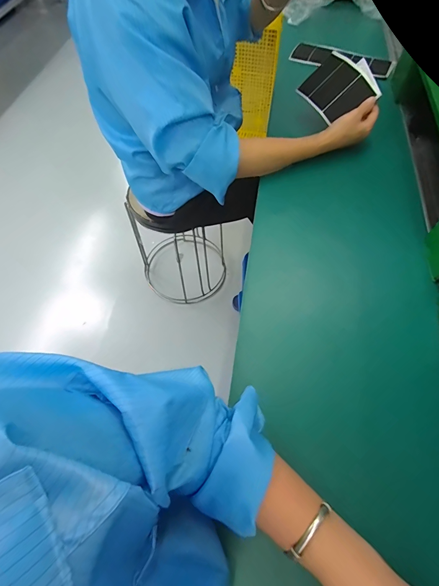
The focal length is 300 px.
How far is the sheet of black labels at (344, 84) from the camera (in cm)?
62.3
